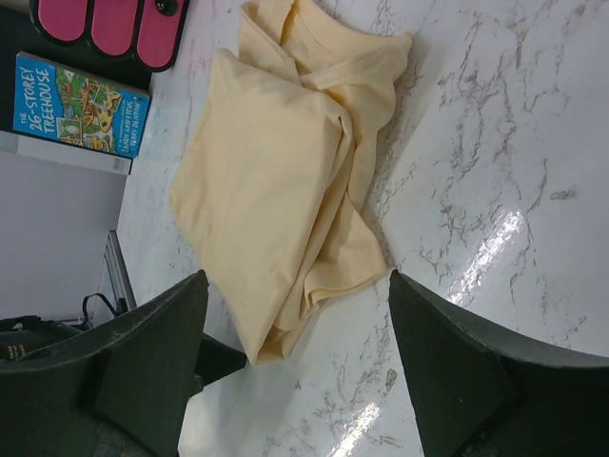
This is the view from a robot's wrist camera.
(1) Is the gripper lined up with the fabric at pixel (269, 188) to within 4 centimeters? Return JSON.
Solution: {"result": false}
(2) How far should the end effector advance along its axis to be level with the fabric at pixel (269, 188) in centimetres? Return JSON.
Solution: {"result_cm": 13.2}
